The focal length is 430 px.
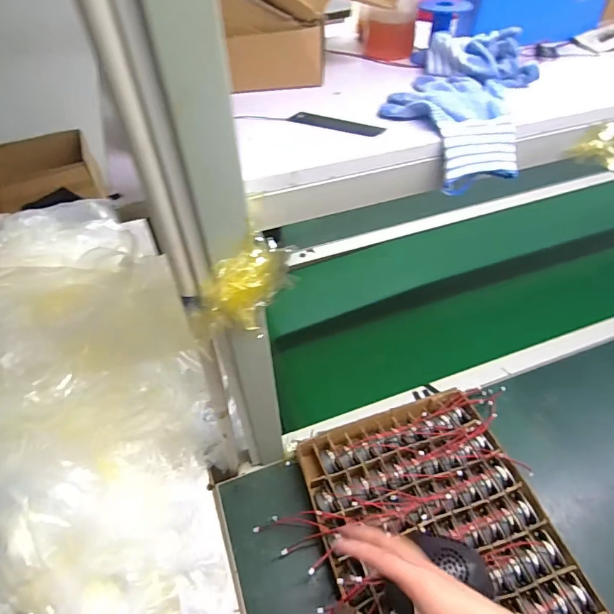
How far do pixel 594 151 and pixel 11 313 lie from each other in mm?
774

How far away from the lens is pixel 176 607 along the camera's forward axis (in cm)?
56.6

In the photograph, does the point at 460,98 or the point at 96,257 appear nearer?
the point at 460,98

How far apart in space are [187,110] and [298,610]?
2.019 ft

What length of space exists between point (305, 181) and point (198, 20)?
0.166 m

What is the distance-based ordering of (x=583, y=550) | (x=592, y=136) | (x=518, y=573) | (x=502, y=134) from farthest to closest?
(x=583, y=550) > (x=518, y=573) > (x=592, y=136) > (x=502, y=134)

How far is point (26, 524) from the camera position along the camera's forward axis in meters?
0.472

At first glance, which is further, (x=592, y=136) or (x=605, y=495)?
(x=605, y=495)

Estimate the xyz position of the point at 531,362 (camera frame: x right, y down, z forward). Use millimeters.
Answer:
(428, 106, 812)

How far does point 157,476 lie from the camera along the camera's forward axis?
649 mm

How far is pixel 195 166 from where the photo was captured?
11.77 inches

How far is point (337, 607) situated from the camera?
55.5cm

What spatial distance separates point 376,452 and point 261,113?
51.4cm

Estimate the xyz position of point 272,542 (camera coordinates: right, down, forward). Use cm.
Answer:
(-5.1, 34.9, 63.1)

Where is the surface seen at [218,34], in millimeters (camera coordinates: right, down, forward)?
(-52, -159, 249)

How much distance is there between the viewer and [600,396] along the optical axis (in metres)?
0.786

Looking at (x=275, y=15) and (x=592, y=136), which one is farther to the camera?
(x=592, y=136)

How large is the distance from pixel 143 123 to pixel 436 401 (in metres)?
0.620

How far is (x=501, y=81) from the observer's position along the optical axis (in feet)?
1.604

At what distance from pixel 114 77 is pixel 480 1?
51.1 cm

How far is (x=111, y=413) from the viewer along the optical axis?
0.638 m

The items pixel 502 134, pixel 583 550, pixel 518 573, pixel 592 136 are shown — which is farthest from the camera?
pixel 583 550

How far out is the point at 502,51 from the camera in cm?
48.6
